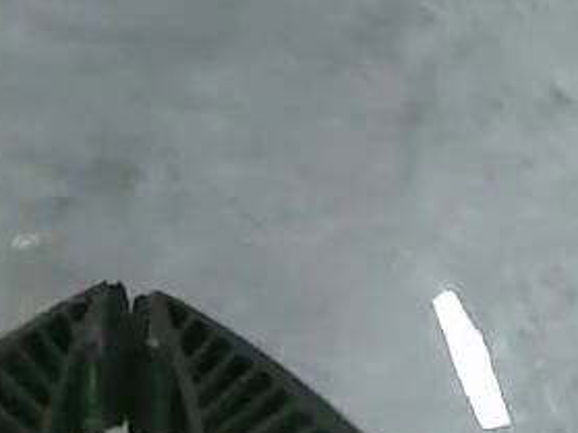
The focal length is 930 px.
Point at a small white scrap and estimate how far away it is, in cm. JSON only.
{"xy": [469, 359], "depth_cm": 27.5}
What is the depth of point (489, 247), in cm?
27.3
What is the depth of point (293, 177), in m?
0.27
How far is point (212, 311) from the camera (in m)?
0.27
